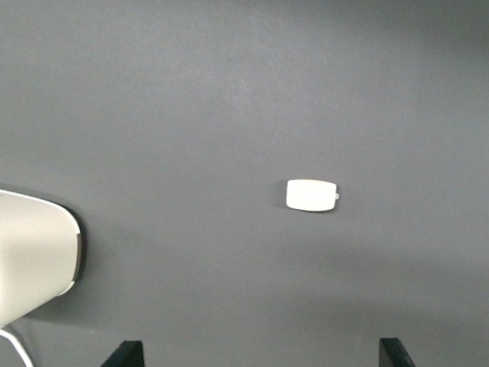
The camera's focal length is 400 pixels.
Along the approach direction, how far is the white appliance @ <5, 261> past the fingertips (centimetres)? No need to be exact. Answer: 25
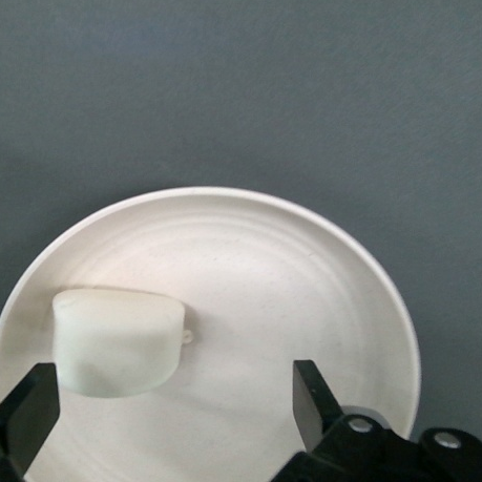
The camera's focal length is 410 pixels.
Along the approach direction, how far is the plate @ <284, 283> past the fingertips (centimetres)? No need to be exact. Answer: 4
